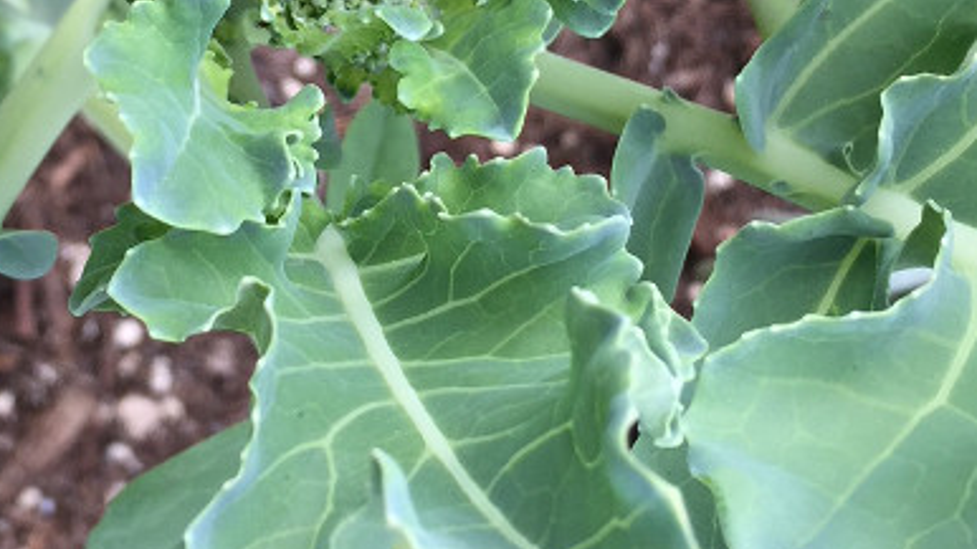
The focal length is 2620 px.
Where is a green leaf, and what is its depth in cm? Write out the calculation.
Position in the image: (198, 112)
Opposite edges: (137, 3), (259, 221)
Span in pixels = √((259 − 137)² + (221 − 3)²) = 250 px
True span ≈ 3.1 cm
Depth = focal length × true span / span in pixels = 2620 × 3.1 / 250 = 32.5 cm
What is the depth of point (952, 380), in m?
0.339
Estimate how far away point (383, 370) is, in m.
0.331
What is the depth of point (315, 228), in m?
0.353
